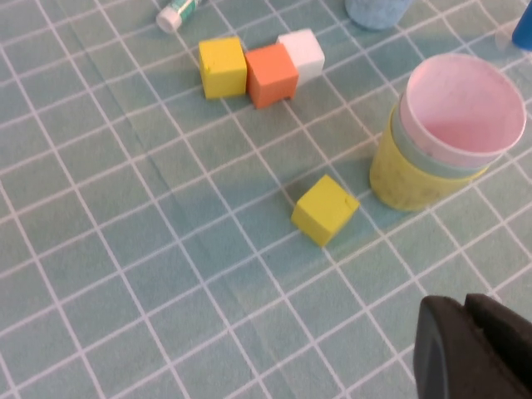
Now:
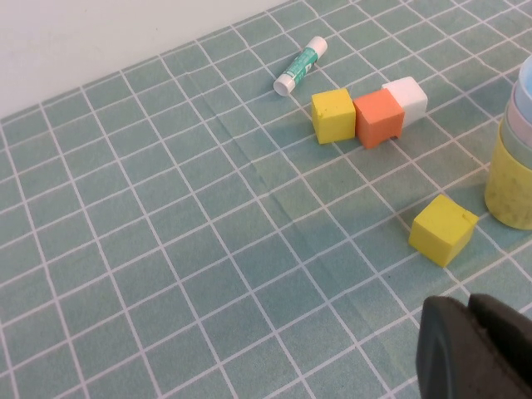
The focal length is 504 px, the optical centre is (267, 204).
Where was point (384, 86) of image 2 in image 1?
[280, 39]
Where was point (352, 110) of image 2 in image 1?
[243, 67]
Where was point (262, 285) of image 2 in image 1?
[133, 263]
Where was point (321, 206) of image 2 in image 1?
[203, 174]
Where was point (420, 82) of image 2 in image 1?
[319, 34]
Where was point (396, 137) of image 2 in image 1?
[289, 97]
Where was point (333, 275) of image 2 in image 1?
[211, 254]
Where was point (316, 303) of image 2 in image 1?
[191, 285]
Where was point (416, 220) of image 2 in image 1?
[299, 203]
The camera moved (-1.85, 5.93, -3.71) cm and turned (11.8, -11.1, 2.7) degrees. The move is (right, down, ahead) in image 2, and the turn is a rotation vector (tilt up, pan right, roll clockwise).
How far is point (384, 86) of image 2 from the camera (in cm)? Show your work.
In image 1: (280, 39)
Lens distortion: small
Corrected for the turn = (280, 39) rotated by (-11.8, 11.1, -2.7) degrees = (372, 143)
Disparity in y = 143 - 86 = 57 px
Pixels from centre = 143 - 204 = -61 px
Depth = (focal length * move down - pixels from centre * move ahead) / disparity = (504 * 5.93 - (-61) * (-3.71)) / 57 = (2988.72 - 226.31) / 57 = 2762.41 / 57 = 48.5 cm
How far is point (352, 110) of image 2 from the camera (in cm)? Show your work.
In image 1: (243, 67)
Lens distortion: small
Corrected for the turn = (243, 67) rotated by (-11.8, 11.1, -2.7) degrees = (337, 173)
Disparity in y = 173 - 110 = 63 px
Pixels from centre = 173 - 204 = -31 px
Depth = (focal length * move down - pixels from centre * move ahead) / disparity = (504 * 5.93 - (-31) * (-3.71)) / 63 = (2988.72 - 115.01) / 63 = 2873.71 / 63 = 45.6 cm
